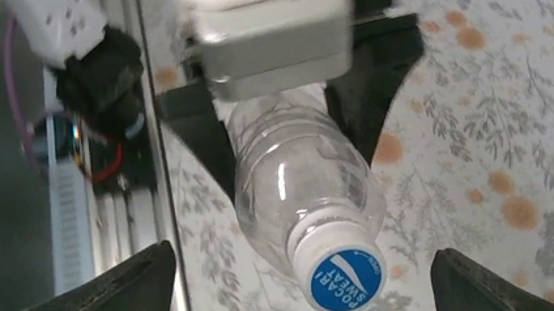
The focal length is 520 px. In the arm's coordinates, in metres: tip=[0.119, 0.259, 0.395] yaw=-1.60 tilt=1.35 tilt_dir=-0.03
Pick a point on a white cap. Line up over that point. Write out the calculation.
White cap: at (336, 260)
Where the gripper would land: (300, 278)
Gap right in the image ≈ 0.012 m
Gap up in the image ≈ 0.004 m
Image right, in the arm's axes = (cos(yaw), sin(yaw)) = (cos(-1.60), sin(-1.60)) = (-0.029, -1.000)
Image up, in the arm's axes = (-sin(yaw), cos(yaw)) = (1.000, -0.029)
Move = gap right × image right + gap up × image up = 0.012 × (-0.029, -1.000) + 0.004 × (1.000, -0.029) = (0.004, -0.012) m
Target = tip + move = (0.119, 0.259) + (0.004, -0.012) = (0.123, 0.247) m
Length of the move = √(0.004² + (-0.012)²) = 0.013 m
Lined up before the move (within 0.02 m)? 0.013 < 0.02, so yes
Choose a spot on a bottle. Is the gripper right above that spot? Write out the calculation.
Bottle: at (310, 197)
Where the gripper would land: (300, 278)
Gap right in the image ≈ 0.004 m
Gap up in the image ≈ 0.036 m
Image right, in the arm's axes = (cos(yaw), sin(yaw)) = (cos(-1.60), sin(-1.60)) = (-0.029, -1.000)
Image up, in the arm's axes = (-sin(yaw), cos(yaw)) = (1.000, -0.029)
Move = gap right × image right + gap up × image up = 0.004 × (-0.029, -1.000) + 0.036 × (1.000, -0.029) = (0.036, -0.005) m
Target = tip + move = (0.119, 0.259) + (0.036, -0.005) = (0.155, 0.254) m
Length of the move = √(0.036² + (-0.005)²) = 0.036 m
Lined up (within 0.02 m)? 0.036 ≥ 0.02, so no
